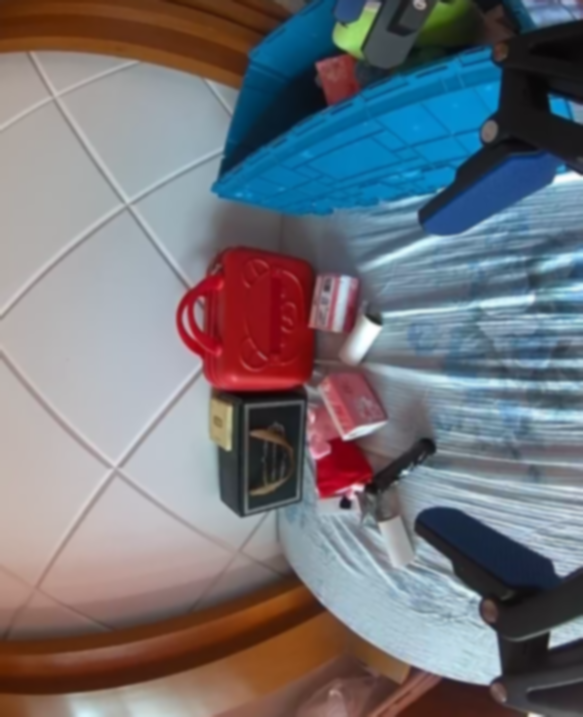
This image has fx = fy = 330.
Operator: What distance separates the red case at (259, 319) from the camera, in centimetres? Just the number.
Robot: 65.6
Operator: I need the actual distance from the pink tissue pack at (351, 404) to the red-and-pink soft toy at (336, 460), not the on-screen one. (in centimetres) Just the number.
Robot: 11.2
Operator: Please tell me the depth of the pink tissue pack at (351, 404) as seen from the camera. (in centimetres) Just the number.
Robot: 57.8
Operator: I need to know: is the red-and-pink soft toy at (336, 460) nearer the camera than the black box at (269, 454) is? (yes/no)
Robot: Yes
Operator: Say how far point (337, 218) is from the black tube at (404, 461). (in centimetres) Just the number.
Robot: 54.4
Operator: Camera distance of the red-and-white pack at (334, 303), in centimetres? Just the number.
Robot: 64.7
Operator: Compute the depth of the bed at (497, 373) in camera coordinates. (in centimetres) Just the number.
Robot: 42.8
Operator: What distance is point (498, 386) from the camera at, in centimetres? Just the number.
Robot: 42.6
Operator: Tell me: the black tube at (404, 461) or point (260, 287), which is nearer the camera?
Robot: black tube at (404, 461)
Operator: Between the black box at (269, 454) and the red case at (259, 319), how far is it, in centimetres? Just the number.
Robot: 29.7
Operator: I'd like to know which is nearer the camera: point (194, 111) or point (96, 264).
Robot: point (96, 264)
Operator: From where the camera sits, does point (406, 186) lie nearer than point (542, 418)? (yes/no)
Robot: No
